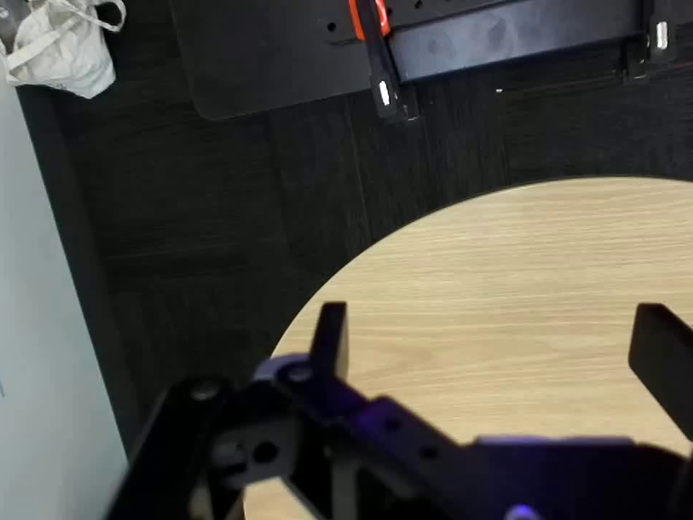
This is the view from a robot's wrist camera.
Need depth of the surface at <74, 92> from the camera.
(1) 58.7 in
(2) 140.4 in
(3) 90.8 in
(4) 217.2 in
(1)
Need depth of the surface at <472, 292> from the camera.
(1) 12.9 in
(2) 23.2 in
(2)
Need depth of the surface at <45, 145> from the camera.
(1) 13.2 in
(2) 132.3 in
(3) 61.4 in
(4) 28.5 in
(3)
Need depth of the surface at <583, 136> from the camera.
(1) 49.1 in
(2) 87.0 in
(1)
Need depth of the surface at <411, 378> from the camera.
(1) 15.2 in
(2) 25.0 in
(2)
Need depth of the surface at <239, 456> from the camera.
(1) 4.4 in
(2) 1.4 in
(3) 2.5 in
(1)
